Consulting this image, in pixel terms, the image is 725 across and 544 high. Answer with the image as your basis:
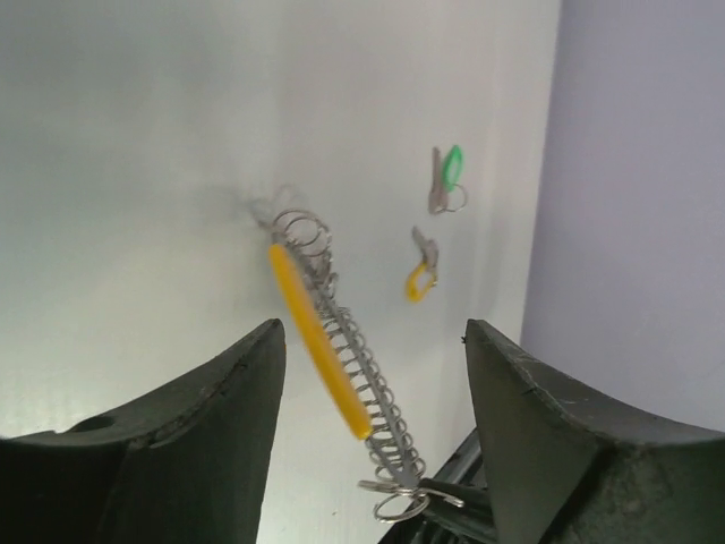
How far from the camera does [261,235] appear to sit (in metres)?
0.230

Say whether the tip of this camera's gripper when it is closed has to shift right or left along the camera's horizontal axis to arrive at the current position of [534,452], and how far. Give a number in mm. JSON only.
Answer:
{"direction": "right", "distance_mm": 27}

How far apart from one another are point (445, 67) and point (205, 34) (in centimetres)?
23.8

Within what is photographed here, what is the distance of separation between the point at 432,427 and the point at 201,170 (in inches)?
14.09

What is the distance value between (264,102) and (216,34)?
0.112 feet

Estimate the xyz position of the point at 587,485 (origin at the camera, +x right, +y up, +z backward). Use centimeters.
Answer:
(2.9, -2.8, -6.2)

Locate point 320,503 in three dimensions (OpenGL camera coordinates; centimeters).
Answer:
(-2.7, -14.7, -30.8)

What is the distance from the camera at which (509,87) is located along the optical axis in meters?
0.522

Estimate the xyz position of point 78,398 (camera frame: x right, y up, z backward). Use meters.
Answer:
(-0.095, -0.042, -0.165)

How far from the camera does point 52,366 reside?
157 mm

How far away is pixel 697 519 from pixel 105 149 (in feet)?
0.578

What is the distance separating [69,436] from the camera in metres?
0.062

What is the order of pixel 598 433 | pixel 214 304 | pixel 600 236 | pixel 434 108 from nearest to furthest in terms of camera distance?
1. pixel 598 433
2. pixel 214 304
3. pixel 434 108
4. pixel 600 236

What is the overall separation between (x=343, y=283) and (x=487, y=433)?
185mm

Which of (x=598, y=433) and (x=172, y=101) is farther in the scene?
(x=172, y=101)

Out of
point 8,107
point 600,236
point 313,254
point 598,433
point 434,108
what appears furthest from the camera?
point 600,236

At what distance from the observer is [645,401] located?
2.396ft

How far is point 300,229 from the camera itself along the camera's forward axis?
253 mm

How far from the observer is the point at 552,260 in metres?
0.775

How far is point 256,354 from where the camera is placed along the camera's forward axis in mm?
115

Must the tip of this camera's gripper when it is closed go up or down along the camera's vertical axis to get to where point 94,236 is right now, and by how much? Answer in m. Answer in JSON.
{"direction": "up", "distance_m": 0.030}

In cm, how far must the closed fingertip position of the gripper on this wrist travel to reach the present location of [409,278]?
22.6

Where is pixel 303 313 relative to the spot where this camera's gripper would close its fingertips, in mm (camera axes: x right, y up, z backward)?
(-25, 4, -28)

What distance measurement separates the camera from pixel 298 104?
0.239m

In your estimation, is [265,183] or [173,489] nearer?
[173,489]

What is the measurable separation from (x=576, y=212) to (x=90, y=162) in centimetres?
72.7

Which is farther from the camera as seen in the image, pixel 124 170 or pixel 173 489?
pixel 124 170
